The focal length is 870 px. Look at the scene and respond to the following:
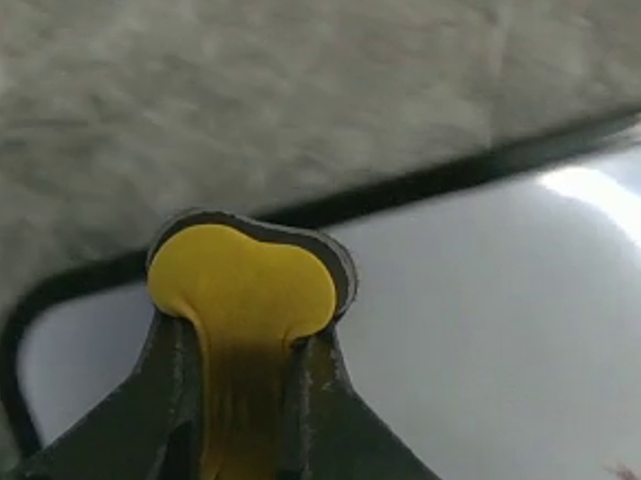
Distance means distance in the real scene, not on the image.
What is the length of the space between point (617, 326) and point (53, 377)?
11.7cm

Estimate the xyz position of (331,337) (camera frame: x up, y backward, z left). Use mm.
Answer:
(-15, -131, -2)

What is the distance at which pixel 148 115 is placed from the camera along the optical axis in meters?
0.194

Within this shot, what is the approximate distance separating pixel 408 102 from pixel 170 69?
0.067 meters

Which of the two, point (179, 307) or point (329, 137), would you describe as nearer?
point (179, 307)

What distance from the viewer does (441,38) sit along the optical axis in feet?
0.763

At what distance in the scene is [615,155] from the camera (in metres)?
0.166

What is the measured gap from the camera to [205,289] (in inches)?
5.15

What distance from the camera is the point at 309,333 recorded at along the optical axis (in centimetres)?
13.0

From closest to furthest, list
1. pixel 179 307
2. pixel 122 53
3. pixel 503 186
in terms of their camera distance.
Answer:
pixel 179 307 < pixel 503 186 < pixel 122 53

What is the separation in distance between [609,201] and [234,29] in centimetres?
9.3

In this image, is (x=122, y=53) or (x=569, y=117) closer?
(x=122, y=53)

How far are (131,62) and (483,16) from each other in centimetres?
10.3

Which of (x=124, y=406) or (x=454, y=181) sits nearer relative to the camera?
(x=124, y=406)

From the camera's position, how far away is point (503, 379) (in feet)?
0.573

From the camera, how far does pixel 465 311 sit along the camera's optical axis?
17.3 cm

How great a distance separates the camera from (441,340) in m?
0.175

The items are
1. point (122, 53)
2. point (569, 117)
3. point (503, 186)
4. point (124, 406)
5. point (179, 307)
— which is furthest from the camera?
point (569, 117)

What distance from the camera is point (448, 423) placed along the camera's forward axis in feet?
0.581

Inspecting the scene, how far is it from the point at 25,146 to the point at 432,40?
11.1 centimetres

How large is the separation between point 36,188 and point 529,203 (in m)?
0.102

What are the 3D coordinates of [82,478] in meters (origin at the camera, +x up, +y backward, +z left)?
(-0.021, -0.076, 0.021)

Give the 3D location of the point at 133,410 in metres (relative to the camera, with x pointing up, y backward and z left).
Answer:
(-0.019, -0.097, 0.021)
